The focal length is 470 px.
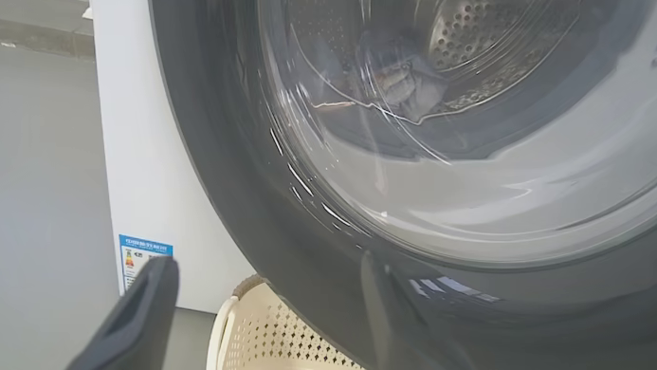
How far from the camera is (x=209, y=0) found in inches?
13.29

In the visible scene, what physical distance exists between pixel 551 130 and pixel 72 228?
2.122 ft

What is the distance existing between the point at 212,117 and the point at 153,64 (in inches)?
2.96

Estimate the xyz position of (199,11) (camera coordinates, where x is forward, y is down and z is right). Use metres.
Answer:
(0.338, -0.130, -0.097)

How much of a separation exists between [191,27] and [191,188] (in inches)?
7.00

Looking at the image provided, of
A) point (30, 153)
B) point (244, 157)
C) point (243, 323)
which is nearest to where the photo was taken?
point (244, 157)

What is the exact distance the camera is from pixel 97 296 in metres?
0.582

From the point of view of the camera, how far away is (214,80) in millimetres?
368

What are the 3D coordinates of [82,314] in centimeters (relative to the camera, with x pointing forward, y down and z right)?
(55.6, 16.6, -31.3)

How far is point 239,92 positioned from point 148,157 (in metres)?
0.136

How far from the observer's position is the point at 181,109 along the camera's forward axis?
38.0 cm

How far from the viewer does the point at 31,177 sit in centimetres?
73.7

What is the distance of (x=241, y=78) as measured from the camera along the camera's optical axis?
0.373 m

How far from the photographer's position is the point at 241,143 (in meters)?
0.382

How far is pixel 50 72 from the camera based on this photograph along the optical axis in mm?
1037

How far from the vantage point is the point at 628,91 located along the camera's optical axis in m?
0.423

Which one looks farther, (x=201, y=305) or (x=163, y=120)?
(x=201, y=305)

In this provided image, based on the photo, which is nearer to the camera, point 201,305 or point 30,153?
point 201,305

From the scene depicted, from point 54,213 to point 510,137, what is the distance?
2.132ft

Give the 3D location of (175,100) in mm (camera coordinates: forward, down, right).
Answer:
(377, -71, -128)

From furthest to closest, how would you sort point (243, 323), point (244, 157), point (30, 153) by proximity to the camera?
point (30, 153) → point (243, 323) → point (244, 157)

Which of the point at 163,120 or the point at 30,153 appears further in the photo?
the point at 30,153

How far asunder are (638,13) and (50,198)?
0.783 meters
